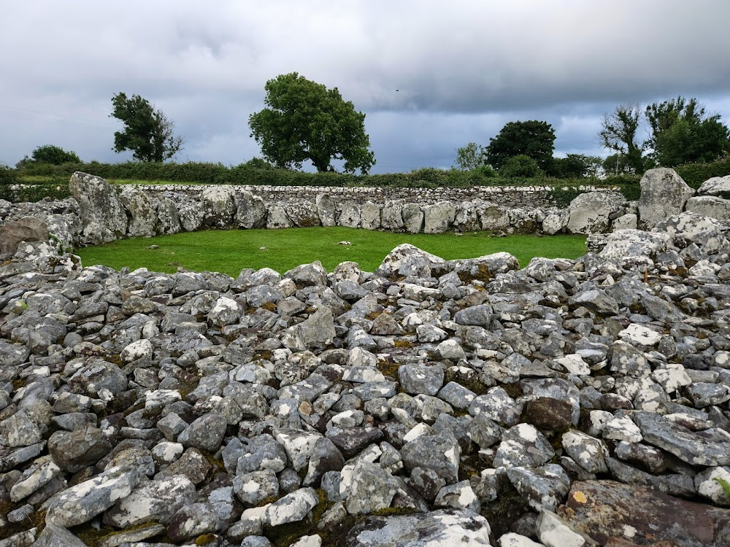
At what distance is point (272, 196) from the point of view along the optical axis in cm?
2414

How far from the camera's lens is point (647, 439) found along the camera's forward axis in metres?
3.17

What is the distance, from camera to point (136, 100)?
4809 centimetres

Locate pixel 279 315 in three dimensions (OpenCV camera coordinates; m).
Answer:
(-0.95, 0.47, 5.07)

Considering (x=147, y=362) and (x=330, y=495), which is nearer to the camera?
(x=330, y=495)

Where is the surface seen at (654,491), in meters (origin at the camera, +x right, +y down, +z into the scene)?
(1.79, 1.35, 2.83)

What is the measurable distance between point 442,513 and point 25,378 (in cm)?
370

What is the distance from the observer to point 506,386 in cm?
386

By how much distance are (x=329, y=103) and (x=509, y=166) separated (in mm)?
18678

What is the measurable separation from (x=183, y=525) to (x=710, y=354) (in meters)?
4.63

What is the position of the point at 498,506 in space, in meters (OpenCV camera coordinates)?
(0.79, 1.39, 2.72)

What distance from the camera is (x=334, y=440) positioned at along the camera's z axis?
125 inches

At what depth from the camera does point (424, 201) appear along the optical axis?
22250 millimetres

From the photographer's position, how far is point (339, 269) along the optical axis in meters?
6.57

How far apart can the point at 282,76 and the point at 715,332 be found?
47.7m

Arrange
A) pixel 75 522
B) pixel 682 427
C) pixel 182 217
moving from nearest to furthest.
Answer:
pixel 75 522 < pixel 682 427 < pixel 182 217

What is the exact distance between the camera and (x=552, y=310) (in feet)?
17.1

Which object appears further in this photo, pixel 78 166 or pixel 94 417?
pixel 78 166

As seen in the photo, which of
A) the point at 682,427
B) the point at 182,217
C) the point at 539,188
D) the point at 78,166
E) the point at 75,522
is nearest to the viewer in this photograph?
the point at 75,522

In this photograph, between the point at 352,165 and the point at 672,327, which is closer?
the point at 672,327

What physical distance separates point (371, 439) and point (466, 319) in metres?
2.11

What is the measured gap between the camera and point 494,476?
2859mm

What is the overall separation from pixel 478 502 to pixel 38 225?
9726 millimetres
